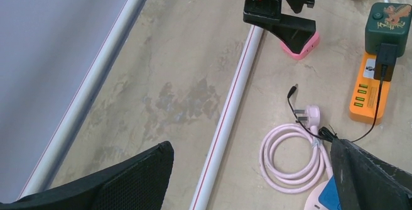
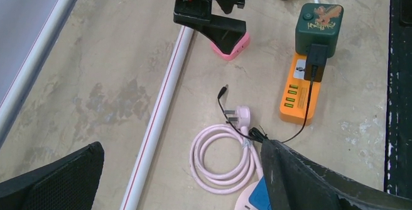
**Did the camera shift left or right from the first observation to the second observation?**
Right.

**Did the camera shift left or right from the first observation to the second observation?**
Right.

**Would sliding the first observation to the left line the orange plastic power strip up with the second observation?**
Yes.

